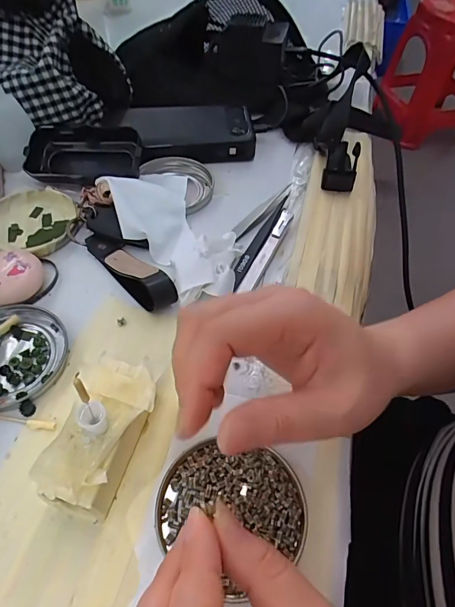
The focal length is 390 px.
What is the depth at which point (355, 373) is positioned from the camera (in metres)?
0.18

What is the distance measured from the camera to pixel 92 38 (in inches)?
16.03

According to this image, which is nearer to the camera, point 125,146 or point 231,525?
point 231,525

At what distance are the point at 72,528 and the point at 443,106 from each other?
2.25m

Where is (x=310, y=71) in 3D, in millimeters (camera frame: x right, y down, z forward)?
(101, -283, 492)

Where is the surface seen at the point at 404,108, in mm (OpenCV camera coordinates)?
(832, -915, 1895)

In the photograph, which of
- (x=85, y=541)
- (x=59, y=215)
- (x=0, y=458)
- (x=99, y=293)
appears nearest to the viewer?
(x=85, y=541)

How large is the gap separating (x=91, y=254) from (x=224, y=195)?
5.47 inches

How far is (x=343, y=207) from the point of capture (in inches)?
14.56

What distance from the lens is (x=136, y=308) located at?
0.983ft

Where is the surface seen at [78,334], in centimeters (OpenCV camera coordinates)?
(-10.9, 2.3, 28.5)

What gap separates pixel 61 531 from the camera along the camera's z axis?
0.21 metres

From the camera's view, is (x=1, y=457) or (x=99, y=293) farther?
(x=99, y=293)

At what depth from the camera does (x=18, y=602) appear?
0.19 meters

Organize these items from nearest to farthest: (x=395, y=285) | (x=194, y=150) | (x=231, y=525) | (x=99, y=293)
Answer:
(x=231, y=525), (x=99, y=293), (x=194, y=150), (x=395, y=285)

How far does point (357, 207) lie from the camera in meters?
0.37

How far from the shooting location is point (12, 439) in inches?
9.33

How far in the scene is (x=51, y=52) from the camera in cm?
36.6

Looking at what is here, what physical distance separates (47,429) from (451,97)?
2.22 m

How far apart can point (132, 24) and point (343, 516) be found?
0.78 m

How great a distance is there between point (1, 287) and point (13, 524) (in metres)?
0.16

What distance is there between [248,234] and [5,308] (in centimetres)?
19.9
